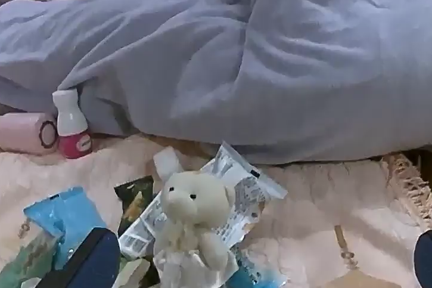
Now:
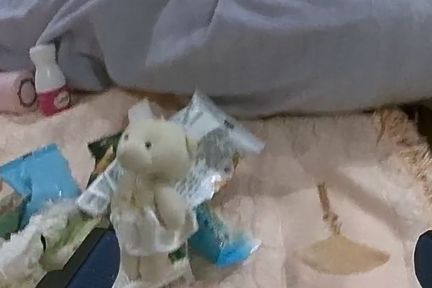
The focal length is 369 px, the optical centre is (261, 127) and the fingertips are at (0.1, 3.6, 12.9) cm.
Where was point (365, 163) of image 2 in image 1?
[376, 206]
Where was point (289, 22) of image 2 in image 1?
[309, 80]
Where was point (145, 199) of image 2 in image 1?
[190, 244]
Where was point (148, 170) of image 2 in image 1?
[194, 219]
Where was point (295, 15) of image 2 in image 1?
[314, 74]
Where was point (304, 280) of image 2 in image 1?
out of view
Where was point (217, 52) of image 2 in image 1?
[242, 106]
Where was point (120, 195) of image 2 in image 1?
[165, 240]
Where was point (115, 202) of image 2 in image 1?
[159, 246]
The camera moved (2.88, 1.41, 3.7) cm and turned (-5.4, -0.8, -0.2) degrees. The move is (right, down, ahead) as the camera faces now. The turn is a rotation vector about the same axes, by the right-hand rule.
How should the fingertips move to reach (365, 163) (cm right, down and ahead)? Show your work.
Same point in image 1: (376, 206)
Lens distortion: too large to triangulate
Depth ≈ 34.1 cm
Right of the camera ≈ 9.9 cm
Down from the camera ≈ 3.4 cm
From the fingertips = (right, down, depth) − fingertips = (9.9, 3.4, 34.1) − (0.1, 3.6, 12.9) = (9.8, -0.2, 21.2) cm
Would the fingertips close on that exact spot? no
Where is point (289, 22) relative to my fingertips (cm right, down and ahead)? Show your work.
Same point in image 1: (309, 80)
Lens distortion: small
Without the rotation = (309, 80) rotated by (5.4, 0.8, 0.2) degrees = (315, 44)
Parallax in x = 315 − 289 = 26 px
Pixels from centre = 315 − 261 = 54 px
Depth = (focal length × move right − pixels from centre × move ahead) / parallax = (369 × 2.88 − 54 × 3.7) / 26 = (1062.72 − 199.8) / 26 = 862.92 / 26 = 33.2 cm
Right of the camera ≈ 2.6 cm
Down from the camera ≈ -9.8 cm
From the fingertips = (right, down, depth) − fingertips = (2.6, -9.8, 33.2) − (0.1, 3.6, 12.9) = (2.5, -13.4, 20.3) cm
Would the fingertips close on that exact spot? no
